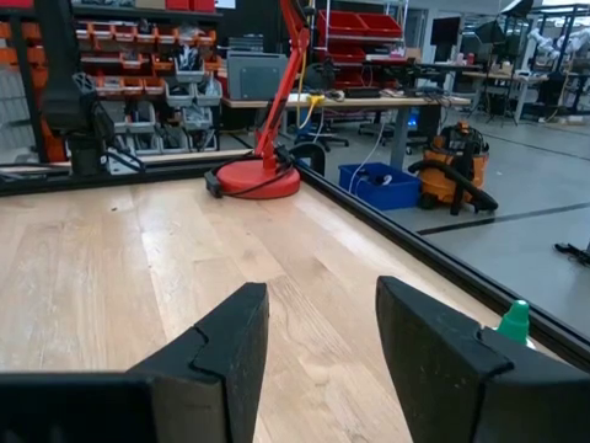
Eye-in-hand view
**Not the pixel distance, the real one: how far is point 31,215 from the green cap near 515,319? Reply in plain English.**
The distance is about 60.4 centimeters.

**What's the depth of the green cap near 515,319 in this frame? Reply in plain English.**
19.6 centimeters from the camera.

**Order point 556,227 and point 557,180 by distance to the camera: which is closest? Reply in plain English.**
Point 556,227, I think.

